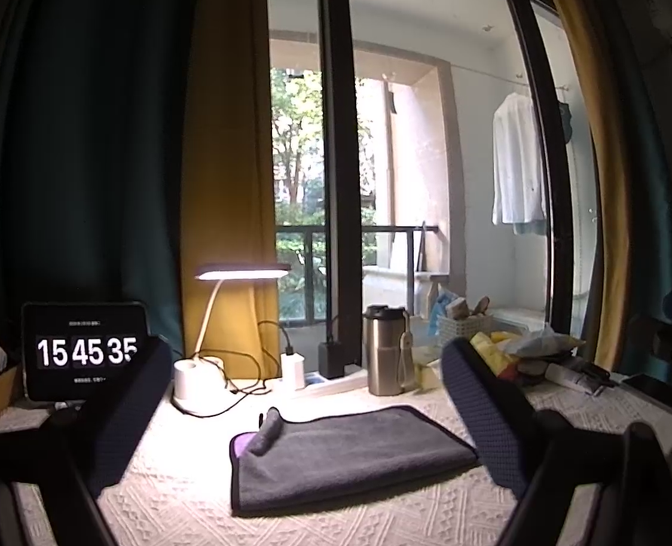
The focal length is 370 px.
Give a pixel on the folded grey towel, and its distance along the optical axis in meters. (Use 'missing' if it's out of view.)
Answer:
(348, 455), 0.439 m
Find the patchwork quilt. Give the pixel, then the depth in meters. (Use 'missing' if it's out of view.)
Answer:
missing
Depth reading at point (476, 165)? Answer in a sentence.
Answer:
The depth is 2.442 m.
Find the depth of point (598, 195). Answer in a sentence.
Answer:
The camera is 1.039 m from point (598, 195).
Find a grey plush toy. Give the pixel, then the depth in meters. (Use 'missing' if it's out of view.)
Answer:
missing
